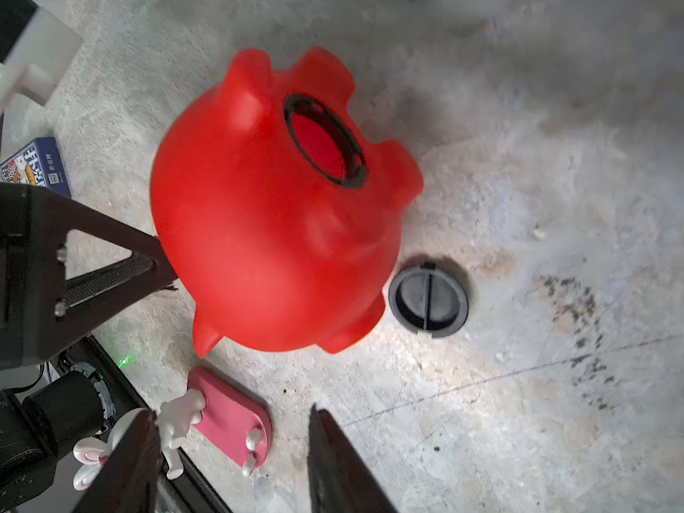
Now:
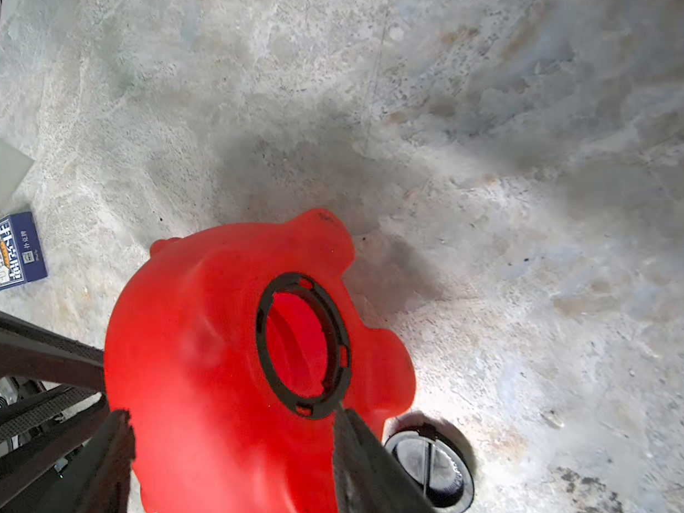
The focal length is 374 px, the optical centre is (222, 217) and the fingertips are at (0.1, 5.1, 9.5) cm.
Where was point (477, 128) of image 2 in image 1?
out of view
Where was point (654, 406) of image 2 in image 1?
[622, 203]
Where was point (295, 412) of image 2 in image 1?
[323, 176]
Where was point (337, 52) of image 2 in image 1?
out of view
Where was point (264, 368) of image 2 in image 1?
[296, 146]
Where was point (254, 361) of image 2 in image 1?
[289, 138]
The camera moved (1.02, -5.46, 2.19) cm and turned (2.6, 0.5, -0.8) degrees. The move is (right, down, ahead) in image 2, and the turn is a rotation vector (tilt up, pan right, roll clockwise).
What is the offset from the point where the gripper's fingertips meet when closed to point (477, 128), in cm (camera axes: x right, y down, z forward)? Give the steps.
Match in image 1: out of view, so can't triangulate
Depth by eye ≈ 14.1 cm
Right of the camera ≈ 9.6 cm
Down from the camera ≈ -3.1 cm
Offset = (right, down, depth) − fingertips = (9.6, -3.1, 14.1) − (0.1, 5.1, 9.5) = (9.5, -8.2, 4.6) cm
If I closed now, would that point be between the fingertips? no
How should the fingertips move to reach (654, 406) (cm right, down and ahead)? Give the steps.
Match in image 1: (622, 203)
Lens distortion: small
Corrected for the turn = (622, 203) rotated by (-2.6, -0.5, 0.8) degrees = (615, 226)
Parallax in y = 226 − 406 = -180 px
Pixels from centre = 226 − 217 = 9 px
Depth = (focal length × move down − pixels from centre × move ahead) ÷ parallax = (374 × (-5.46) − 9 × 2.19) ÷ (-180) = (-2042.04 − 19.71) ÷ (-180) = -2061.75 ÷ (-180) = 11.5 cm
Right of the camera ≈ 13.3 cm
Down from the camera ≈ 5.4 cm
Offset = (right, down, depth) − fingertips = (13.3, 5.4, 11.5) − (0.1, 5.1, 9.5) = (13.2, 0.3, 2.0) cm
If I closed now, would that point be between the fingertips? no
